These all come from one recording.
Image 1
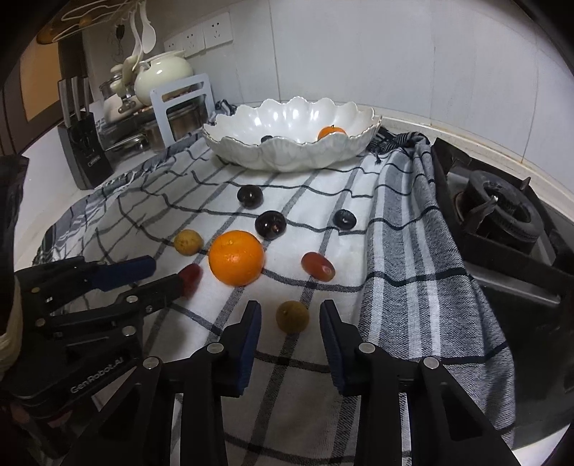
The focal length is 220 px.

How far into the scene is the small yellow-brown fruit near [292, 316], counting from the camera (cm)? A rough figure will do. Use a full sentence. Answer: Relative to the camera, the small yellow-brown fruit near [292, 316] sits at a depth of 13 centimetres.
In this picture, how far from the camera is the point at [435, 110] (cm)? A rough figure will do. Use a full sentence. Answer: The estimated depth of the point at [435, 110] from the camera is 31 centimetres.
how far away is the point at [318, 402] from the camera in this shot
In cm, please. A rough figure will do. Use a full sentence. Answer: In this image, the depth of the point at [318, 402] is roughly 11 centimetres.
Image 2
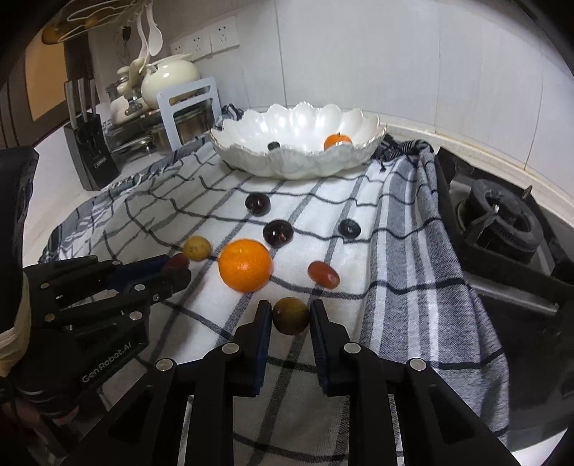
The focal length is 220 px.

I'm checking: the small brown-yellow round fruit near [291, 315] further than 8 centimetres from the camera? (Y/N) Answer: Y.
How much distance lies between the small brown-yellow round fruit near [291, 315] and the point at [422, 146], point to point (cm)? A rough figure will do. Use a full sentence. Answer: The straight-line distance between the small brown-yellow round fruit near [291, 315] and the point at [422, 146] is 35 centimetres.
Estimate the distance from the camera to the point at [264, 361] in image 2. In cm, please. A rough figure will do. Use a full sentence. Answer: Measured from the camera, the point at [264, 361] in image 2 is 8 centimetres away.
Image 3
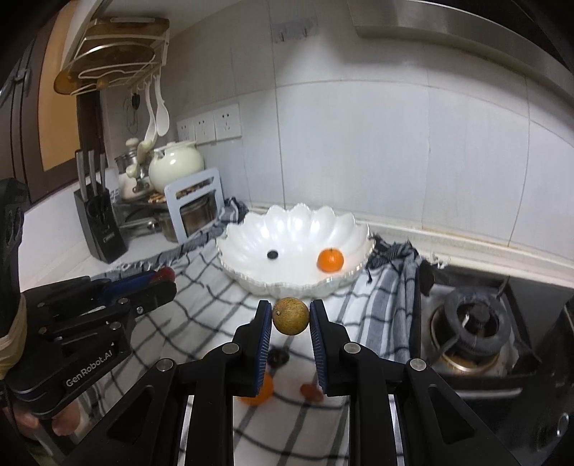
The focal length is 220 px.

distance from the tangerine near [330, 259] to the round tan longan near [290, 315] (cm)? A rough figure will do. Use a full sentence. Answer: The straight-line distance between the tangerine near [330, 259] and the round tan longan near [290, 315] is 27 centimetres.
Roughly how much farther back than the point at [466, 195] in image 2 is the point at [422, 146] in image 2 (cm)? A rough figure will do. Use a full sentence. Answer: Along the viewing axis, the point at [422, 146] in image 2 lies beyond the point at [466, 195] in image 2 by 5 centimetres.
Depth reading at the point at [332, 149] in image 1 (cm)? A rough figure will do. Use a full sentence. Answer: The point at [332, 149] in image 1 lies at roughly 23 centimetres from the camera.
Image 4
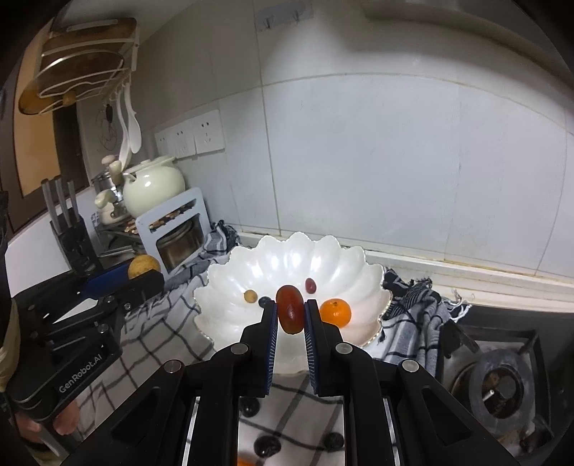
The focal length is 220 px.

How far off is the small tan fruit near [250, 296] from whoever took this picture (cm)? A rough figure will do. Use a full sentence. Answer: From the lens, the small tan fruit near [250, 296] is about 36 centimetres away.
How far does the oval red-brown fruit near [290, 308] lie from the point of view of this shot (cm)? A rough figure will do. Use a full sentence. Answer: Looking through the camera, the oval red-brown fruit near [290, 308] is about 12 centimetres away.
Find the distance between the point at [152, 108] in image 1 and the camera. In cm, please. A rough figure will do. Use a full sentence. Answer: The distance between the camera and the point at [152, 108] in image 1 comes out to 35 centimetres.
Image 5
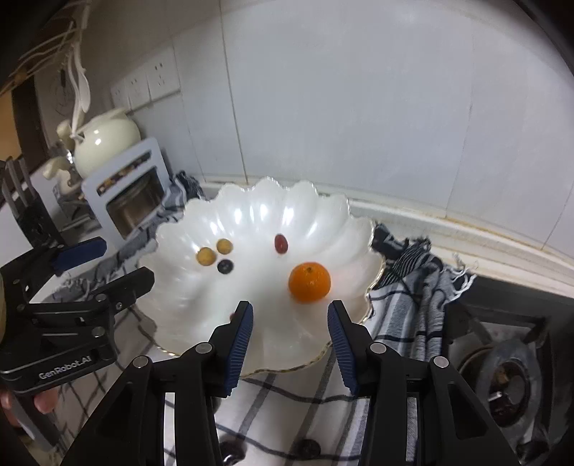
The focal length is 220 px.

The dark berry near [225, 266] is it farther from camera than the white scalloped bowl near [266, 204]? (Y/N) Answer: N.
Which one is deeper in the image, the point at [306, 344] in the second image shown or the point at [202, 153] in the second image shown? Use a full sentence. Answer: Depth comparison of the point at [202, 153] in the second image shown and the point at [306, 344] in the second image shown: the farther is the point at [202, 153] in the second image shown.
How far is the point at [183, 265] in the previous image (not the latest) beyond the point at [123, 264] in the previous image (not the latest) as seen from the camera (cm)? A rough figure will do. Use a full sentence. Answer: Measured from the camera, the point at [183, 265] in the previous image (not the latest) sits behind the point at [123, 264] in the previous image (not the latest) by 30 centimetres.
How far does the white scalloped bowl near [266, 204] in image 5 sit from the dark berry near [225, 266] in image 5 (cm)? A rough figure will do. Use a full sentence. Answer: The vector from the dark berry near [225, 266] in image 5 to the white scalloped bowl near [266, 204] in image 5 has a length of 11 centimetres.
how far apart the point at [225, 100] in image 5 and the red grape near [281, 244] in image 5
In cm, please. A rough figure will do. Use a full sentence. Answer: The real-world distance between the point at [225, 100] in image 5 and the red grape near [281, 244] in image 5 is approximately 24 centimetres.
